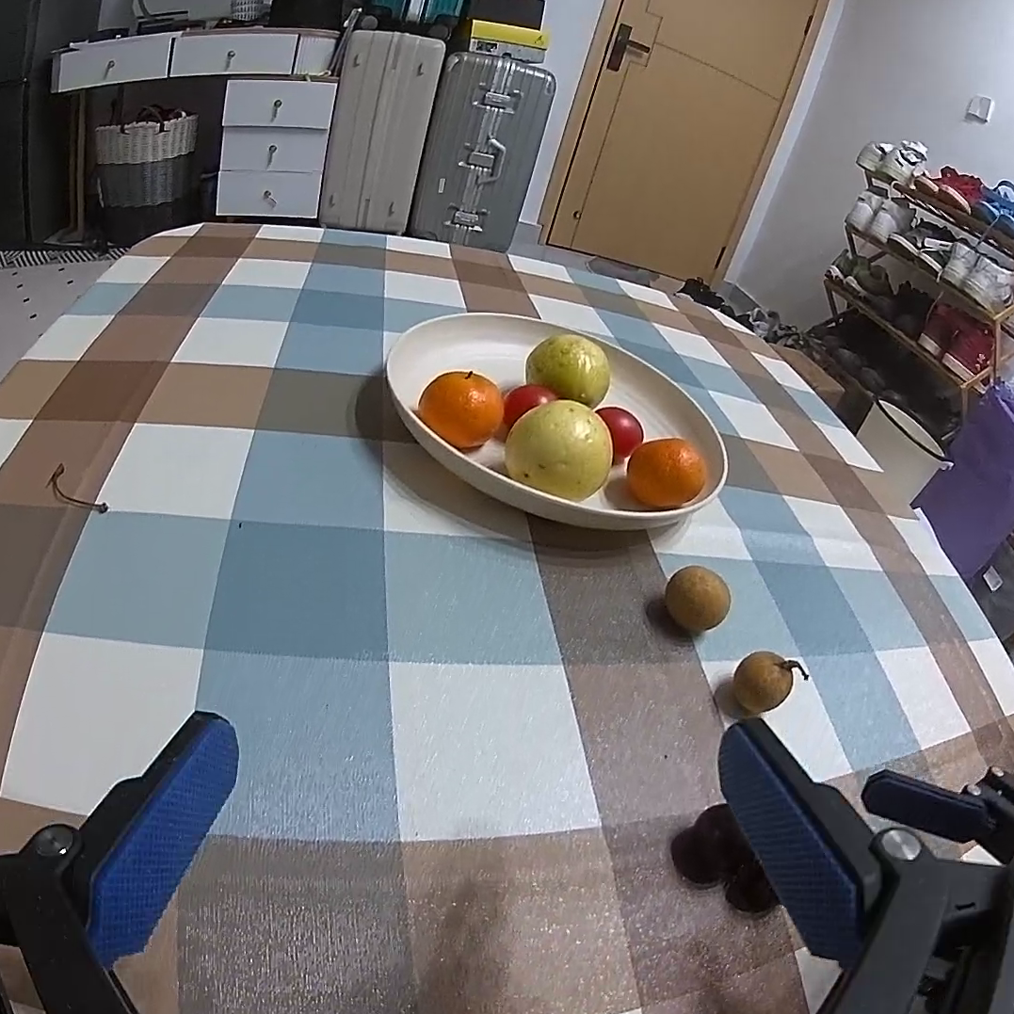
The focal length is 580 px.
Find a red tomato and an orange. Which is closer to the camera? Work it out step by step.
Red tomato: at (626, 429), depth: about 29.7 cm
Orange: at (458, 404), depth: about 26.7 cm
Depths: 26.7 < 29.7
Answer: orange
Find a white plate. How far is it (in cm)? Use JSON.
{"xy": [490, 345], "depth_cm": 36.2}
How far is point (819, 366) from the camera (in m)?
1.541
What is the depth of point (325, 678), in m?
0.187
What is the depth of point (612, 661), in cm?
22.2
